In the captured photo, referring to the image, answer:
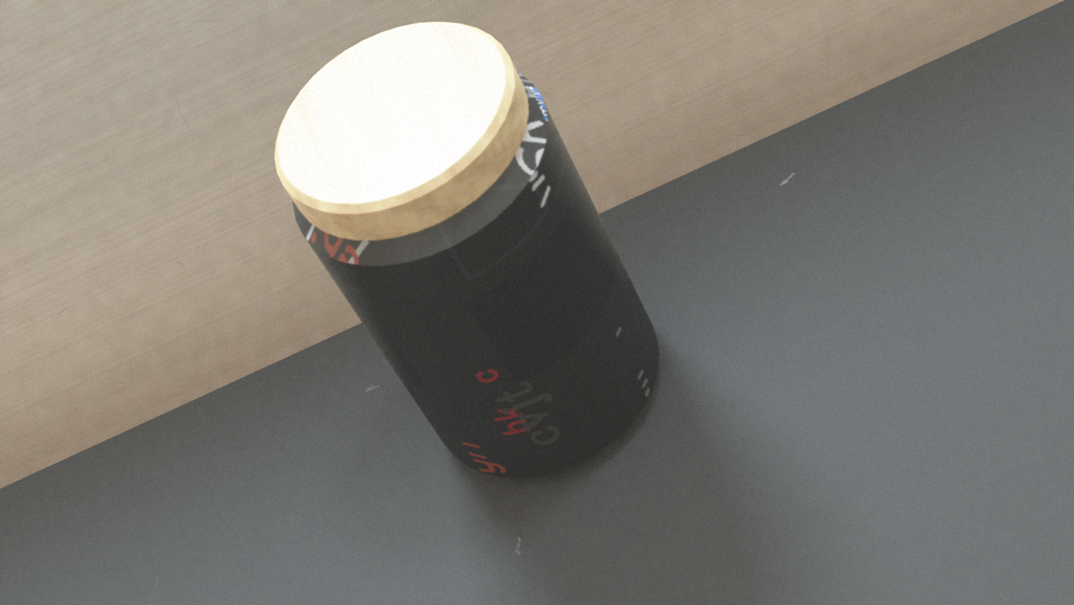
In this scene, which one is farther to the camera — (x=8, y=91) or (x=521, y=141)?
(x=8, y=91)

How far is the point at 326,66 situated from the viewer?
1.718 ft

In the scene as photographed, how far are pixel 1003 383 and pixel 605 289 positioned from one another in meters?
0.12

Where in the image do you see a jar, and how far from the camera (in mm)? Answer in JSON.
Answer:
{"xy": [469, 247], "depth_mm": 491}

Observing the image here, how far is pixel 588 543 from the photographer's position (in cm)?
55.2

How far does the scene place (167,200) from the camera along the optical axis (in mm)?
708

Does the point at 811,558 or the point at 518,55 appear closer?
the point at 811,558

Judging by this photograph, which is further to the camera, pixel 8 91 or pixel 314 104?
pixel 8 91

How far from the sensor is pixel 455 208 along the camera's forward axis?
0.48 m

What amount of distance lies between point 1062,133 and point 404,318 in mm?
227

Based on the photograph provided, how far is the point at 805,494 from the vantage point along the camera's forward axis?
1.759ft

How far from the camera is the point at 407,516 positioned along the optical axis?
0.58 meters

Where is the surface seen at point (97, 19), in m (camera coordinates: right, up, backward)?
(-0.155, 0.100, -0.645)

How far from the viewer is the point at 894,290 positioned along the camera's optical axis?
57.2 centimetres

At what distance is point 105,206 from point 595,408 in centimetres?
24.7

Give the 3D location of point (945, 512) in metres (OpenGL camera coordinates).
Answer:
(0.115, -0.059, -0.516)

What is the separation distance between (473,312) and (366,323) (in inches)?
1.58

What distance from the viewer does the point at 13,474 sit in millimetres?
788
